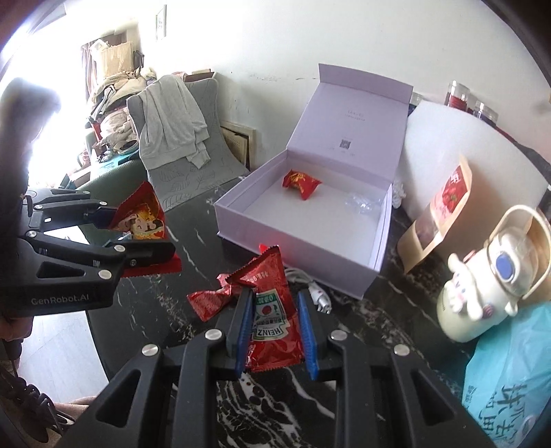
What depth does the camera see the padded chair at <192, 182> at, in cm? 85.4 cm
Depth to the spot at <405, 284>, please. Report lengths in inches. 10.2 in
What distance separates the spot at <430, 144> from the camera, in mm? 279 mm
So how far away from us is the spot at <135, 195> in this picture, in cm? 13.4 cm
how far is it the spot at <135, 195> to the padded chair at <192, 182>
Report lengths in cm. 79.1 cm
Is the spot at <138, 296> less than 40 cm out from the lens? yes
